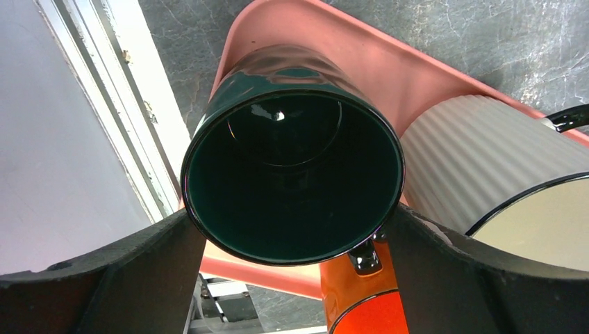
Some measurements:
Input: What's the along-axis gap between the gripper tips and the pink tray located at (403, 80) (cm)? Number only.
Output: 7.8
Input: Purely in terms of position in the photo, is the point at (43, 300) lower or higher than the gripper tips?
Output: lower
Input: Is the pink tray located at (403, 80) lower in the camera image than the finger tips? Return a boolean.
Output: false
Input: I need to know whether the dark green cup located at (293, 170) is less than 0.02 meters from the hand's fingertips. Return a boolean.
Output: false
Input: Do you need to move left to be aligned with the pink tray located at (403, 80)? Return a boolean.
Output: false
